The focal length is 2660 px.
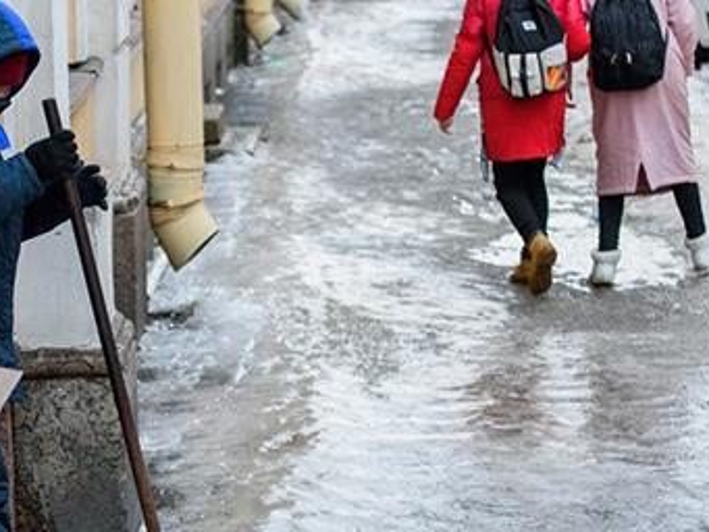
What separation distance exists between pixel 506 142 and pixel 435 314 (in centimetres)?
90

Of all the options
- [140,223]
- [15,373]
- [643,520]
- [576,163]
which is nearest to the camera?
[15,373]

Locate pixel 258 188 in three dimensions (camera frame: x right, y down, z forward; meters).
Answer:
(-0.49, -0.40, 13.59)

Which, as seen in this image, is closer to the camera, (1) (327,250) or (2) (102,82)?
(2) (102,82)

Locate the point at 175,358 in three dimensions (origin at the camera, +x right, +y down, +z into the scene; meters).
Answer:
(-0.64, 0.33, 9.53)

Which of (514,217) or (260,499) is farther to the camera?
(514,217)

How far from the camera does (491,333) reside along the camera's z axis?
1009cm

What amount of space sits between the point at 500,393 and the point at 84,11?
202 cm

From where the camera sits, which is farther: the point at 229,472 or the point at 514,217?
the point at 514,217

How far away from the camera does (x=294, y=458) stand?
8.07m

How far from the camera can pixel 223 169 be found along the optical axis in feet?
46.3

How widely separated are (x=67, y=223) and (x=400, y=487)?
1.35 metres

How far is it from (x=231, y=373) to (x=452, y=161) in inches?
217

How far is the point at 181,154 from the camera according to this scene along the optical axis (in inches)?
369

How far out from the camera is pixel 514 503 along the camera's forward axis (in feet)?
25.2

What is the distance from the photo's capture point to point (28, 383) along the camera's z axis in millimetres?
7218

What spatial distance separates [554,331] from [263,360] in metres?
1.28

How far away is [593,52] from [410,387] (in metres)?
2.24

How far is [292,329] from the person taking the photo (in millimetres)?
10044

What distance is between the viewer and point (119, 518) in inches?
281

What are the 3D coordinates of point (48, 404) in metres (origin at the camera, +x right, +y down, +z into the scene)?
(-0.83, 0.37, 7.19)

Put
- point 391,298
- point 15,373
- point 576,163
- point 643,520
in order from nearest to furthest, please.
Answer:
point 15,373 < point 643,520 < point 391,298 < point 576,163

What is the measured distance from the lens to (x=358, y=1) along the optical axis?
2661 cm
